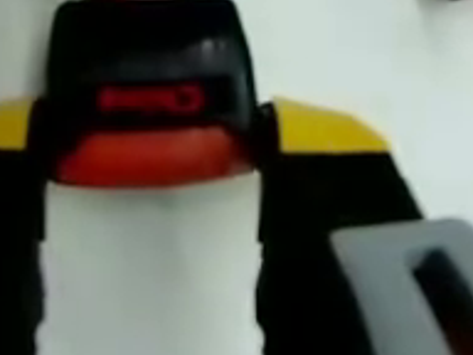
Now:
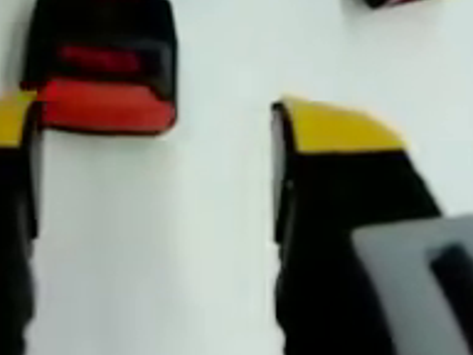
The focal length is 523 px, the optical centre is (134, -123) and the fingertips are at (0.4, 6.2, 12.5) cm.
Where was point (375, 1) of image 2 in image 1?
out of view
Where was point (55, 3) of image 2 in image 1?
[76, 23]
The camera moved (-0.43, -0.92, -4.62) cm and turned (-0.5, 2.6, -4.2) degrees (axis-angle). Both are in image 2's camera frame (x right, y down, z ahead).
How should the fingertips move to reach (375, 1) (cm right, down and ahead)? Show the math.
In image 1: out of view, so can't triangulate
Estimated depth: about 19.0 cm
Right of the camera: about 9.7 cm
Down from the camera: about 5.0 cm
From the fingertips = (right, down, depth) - fingertips = (9.7, 5.0, 19.0) - (0.4, 6.2, 12.5) = (9.3, -1.2, 6.5) cm
Between the fingers? no
